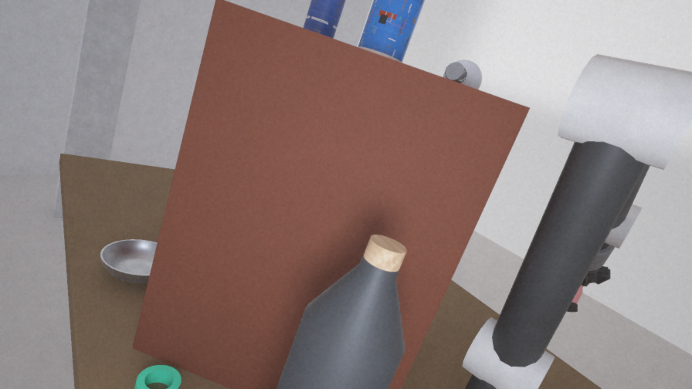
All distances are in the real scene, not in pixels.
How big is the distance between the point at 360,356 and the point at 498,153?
252 millimetres

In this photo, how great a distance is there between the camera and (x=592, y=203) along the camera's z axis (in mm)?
326

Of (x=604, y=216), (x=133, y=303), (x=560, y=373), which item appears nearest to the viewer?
(x=604, y=216)

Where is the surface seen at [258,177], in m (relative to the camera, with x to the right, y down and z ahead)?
(-0.101, -0.019, 0.442)

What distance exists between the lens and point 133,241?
702mm

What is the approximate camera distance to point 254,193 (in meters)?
0.45

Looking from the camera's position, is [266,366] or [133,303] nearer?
[266,366]

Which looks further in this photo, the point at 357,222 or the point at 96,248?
the point at 96,248

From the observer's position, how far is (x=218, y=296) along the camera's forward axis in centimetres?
48.1

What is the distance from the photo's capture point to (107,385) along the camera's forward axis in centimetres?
45.2

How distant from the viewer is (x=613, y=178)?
31.3 cm

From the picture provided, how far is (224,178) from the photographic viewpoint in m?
0.45

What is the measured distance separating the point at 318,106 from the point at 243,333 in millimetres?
298

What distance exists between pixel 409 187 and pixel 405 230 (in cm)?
4.9

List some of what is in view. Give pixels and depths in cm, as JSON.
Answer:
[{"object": "bowl", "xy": [129, 259], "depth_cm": 68.9}]

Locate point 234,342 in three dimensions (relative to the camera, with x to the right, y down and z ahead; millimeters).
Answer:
(-143, 190, 492)

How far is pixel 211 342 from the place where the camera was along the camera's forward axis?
1.628ft

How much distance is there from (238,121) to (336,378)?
288mm
